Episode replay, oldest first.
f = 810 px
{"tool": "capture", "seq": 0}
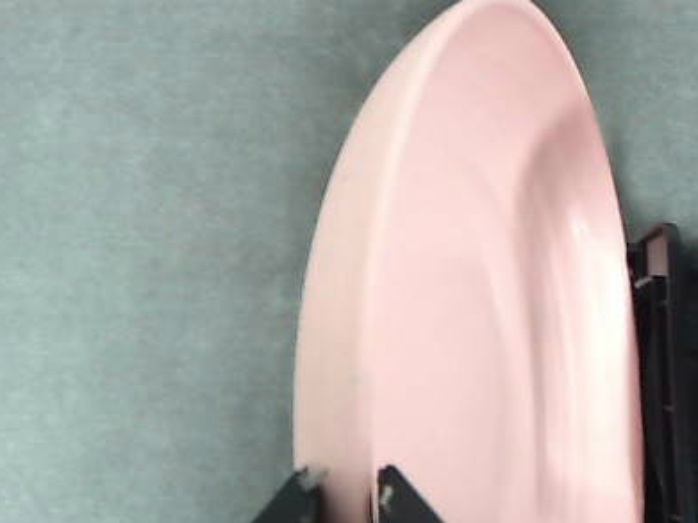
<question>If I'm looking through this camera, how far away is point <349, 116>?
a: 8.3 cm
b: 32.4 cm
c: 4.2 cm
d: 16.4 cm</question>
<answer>b: 32.4 cm</answer>
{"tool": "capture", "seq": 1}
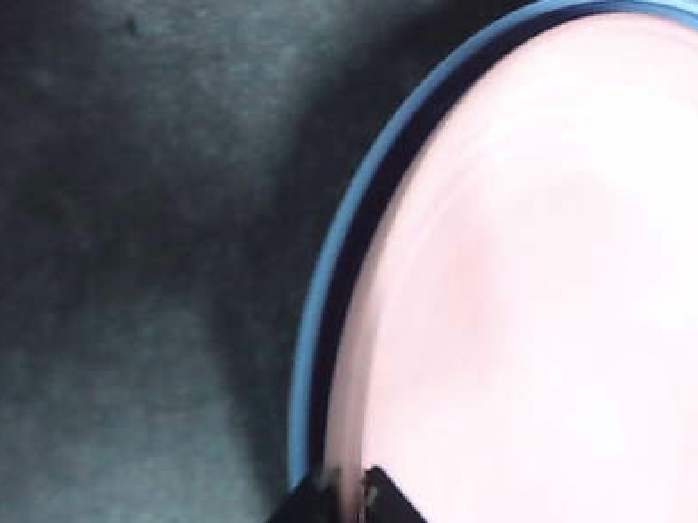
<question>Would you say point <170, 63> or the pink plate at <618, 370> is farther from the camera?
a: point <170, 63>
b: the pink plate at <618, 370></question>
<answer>b: the pink plate at <618, 370></answer>
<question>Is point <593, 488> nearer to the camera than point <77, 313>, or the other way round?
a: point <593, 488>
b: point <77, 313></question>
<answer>b: point <77, 313></answer>
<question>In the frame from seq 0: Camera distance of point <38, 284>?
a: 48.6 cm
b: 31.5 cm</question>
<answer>b: 31.5 cm</answer>
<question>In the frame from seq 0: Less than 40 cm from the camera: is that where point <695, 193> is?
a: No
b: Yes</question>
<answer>b: Yes</answer>
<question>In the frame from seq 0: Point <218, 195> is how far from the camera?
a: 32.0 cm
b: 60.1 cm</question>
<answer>a: 32.0 cm</answer>
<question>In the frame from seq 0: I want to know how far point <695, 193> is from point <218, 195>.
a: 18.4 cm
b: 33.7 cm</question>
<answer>a: 18.4 cm</answer>
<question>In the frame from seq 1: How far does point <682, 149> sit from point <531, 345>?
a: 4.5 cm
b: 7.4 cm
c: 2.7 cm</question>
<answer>b: 7.4 cm</answer>
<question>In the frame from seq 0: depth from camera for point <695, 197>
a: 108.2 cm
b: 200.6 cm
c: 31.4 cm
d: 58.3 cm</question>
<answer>c: 31.4 cm</answer>
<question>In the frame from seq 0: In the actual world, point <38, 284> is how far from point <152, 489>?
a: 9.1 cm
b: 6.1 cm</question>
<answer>a: 9.1 cm</answer>
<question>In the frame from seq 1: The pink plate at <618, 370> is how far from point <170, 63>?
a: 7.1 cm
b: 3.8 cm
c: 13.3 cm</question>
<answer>c: 13.3 cm</answer>
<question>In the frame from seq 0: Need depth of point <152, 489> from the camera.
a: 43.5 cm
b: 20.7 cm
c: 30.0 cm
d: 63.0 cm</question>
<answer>c: 30.0 cm</answer>
